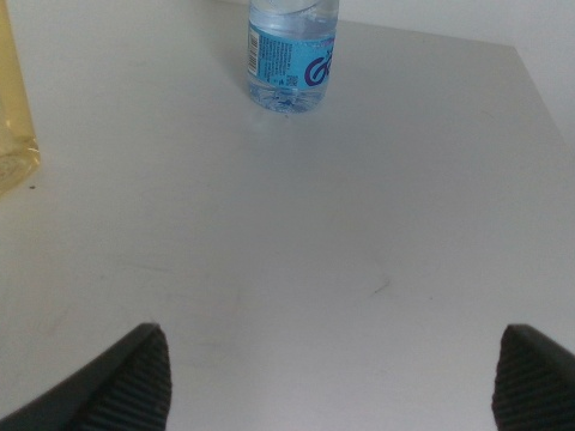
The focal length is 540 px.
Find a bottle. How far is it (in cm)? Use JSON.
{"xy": [292, 24], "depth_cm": 37.6}
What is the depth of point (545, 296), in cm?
31.0
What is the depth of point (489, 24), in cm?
58.4
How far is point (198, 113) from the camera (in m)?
0.421
